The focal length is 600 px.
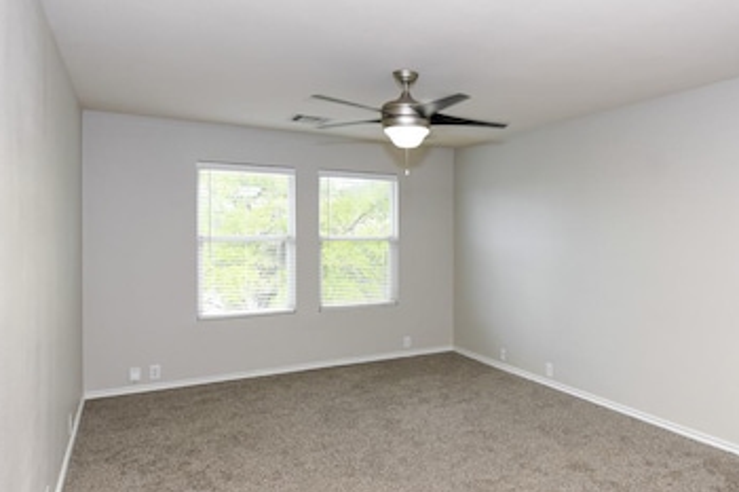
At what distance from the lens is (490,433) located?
14.2 feet

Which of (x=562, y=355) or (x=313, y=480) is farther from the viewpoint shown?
(x=562, y=355)

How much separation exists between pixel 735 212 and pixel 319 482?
10.4 ft

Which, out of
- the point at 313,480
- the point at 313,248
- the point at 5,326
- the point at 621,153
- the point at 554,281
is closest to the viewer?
the point at 5,326

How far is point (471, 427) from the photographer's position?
450cm

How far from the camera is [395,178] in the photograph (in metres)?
6.89

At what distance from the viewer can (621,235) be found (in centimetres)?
464

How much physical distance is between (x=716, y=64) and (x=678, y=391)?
2.33m

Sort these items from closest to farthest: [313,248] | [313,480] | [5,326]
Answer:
[5,326], [313,480], [313,248]

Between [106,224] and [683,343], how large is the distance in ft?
16.1

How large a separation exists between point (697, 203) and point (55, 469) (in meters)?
4.23

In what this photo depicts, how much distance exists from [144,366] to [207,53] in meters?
3.28

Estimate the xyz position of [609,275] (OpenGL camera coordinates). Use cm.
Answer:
(202, -25, -478)

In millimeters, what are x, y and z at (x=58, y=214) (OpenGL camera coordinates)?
(-1699, 179, -3754)

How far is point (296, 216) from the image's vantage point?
20.9ft

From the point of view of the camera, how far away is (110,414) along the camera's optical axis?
520 centimetres

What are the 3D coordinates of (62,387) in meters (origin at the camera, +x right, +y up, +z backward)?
(-1.77, -0.84, -3.96)

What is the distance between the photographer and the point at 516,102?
459cm

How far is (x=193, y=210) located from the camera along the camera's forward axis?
6044 millimetres

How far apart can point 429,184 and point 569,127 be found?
82.9 inches

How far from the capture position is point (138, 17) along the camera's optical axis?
3191 mm

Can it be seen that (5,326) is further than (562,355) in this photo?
No
